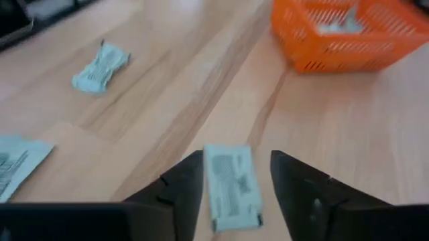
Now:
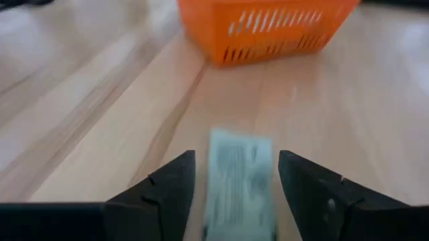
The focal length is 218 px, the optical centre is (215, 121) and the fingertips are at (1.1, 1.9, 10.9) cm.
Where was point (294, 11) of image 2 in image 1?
[368, 44]
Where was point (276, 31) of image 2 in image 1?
[350, 55]
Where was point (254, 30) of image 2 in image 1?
[334, 53]
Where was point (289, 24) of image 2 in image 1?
[359, 51]
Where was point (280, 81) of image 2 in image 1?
[343, 94]
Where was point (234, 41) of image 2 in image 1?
[317, 58]
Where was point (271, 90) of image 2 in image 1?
[336, 101]
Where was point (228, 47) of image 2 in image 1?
[311, 61]
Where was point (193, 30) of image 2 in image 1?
[281, 34]
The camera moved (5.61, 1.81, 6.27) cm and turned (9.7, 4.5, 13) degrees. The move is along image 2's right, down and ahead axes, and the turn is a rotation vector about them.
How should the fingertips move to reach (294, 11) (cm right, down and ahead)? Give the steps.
Match in image 1: (368, 44)
Lens distortion: small
Without the rotation = (368, 44) rotated by (-9.7, -4.5, -13) degrees = (322, 59)
Shift in y = 59 - 11 = 48 px
Pixels from centre = 59 - 121 = -62 px
Depth = (focal length * move down - pixels from centre * move ahead) / shift = (218 * 1.81 - (-62) * 6.27) / 48 = (394.58 - (-388.74)) / 48 = 783.32 / 48 = 16.3 cm
Right of the camera = (x - centre x) * depth / focal length = (294 - 215) * 16.3 / 218 = 5.9 cm
Down from the camera = (y - centre y) * depth / focal length = (11 - 121) * 16.3 / 218 = -8.2 cm
From the fingertips = (right, down, depth) - fingertips = (5.9, -8.2, 16.3) - (1.1, 1.9, 10.9) = (4.8, -10.1, 5.4) cm
Is that point where the fingertips would close? no
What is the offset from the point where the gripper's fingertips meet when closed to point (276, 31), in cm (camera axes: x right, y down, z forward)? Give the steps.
Match in image 1: (350, 55)
Lens distortion: small
Without the rotation = (350, 55) rotated by (-9.7, -4.5, -13) degrees = (310, 71)
Shift in y = 71 - 31 = 40 px
Pixels from centre = 71 - 121 = -50 px
Depth = (focal length * move down - pixels from centre * move ahead) / shift = (218 * 1.81 - (-50) * 6.27) / 40 = (394.58 - (-313.5)) / 40 = 708.08 / 40 = 17.7 cm
Right of the camera = (x - centre x) * depth / focal length = (276 - 215) * 17.7 / 218 = 5.0 cm
Down from the camera = (y - centre y) * depth / focal length = (31 - 121) * 17.7 / 218 = -7.3 cm
From the fingertips = (right, down, depth) - fingertips = (5.0, -7.3, 17.7) - (1.1, 1.9, 10.9) = (3.9, -9.2, 6.8) cm
Is that point where the fingertips would close? no
